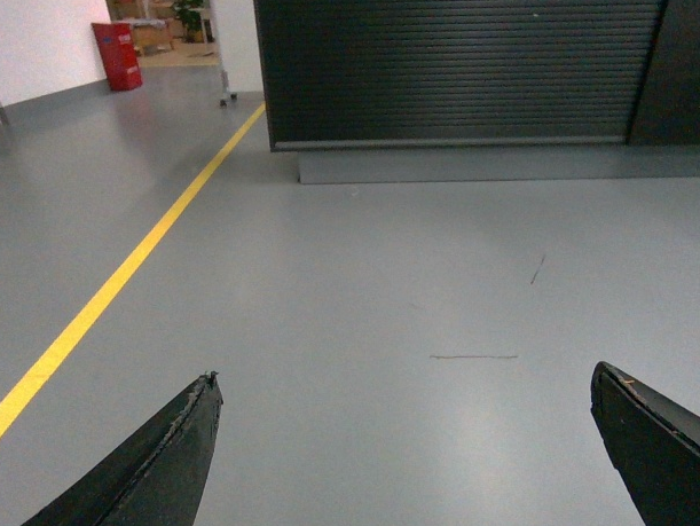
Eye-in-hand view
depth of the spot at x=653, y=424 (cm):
7.8
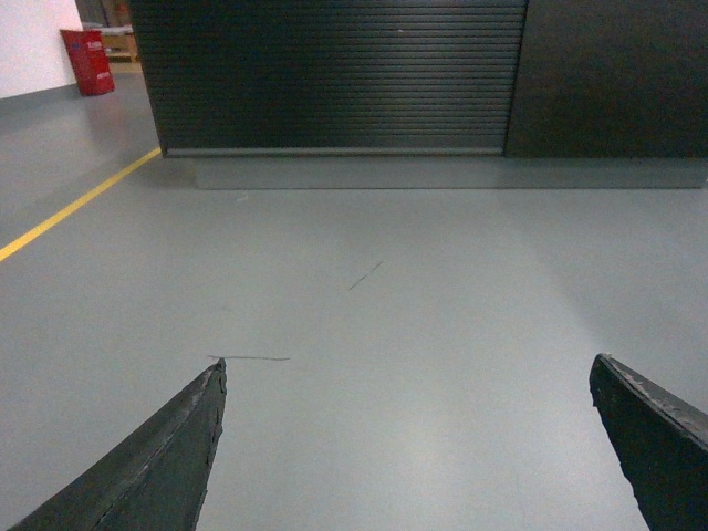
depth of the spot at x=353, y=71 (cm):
153.9
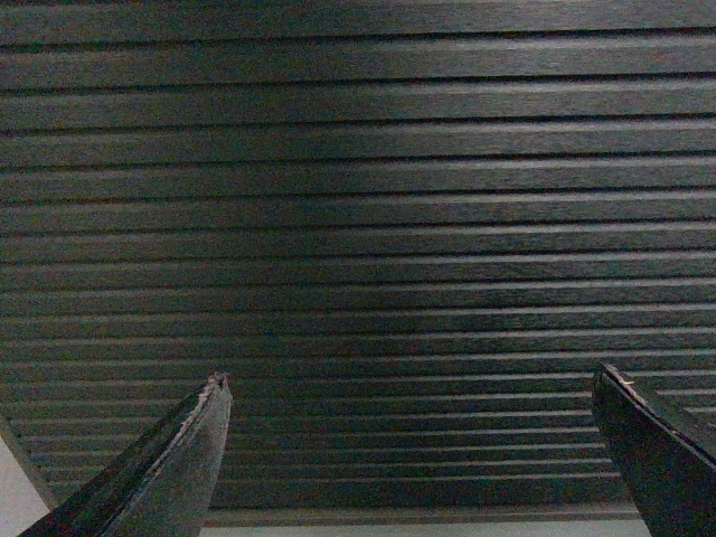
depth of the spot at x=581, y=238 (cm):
30.4
